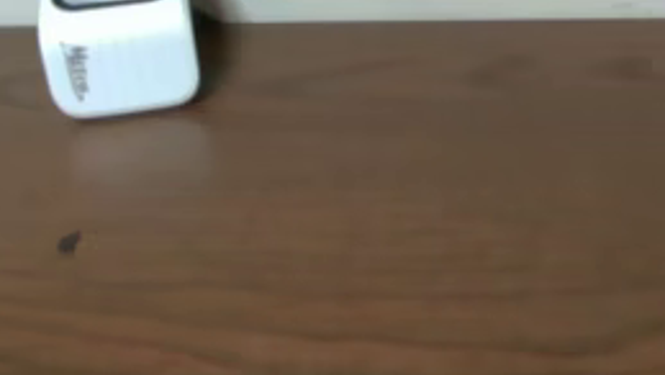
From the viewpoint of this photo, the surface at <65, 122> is fifty-one centimetres away.
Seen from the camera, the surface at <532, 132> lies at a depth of forty-six centimetres.
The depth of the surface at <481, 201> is forty centimetres.
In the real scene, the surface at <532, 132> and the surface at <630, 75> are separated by nine centimetres, point to point.
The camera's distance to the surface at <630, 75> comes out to fifty centimetres.
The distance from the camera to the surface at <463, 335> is thirty-three centimetres.
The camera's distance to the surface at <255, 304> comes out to thirty-six centimetres.
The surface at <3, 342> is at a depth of thirty-six centimetres.
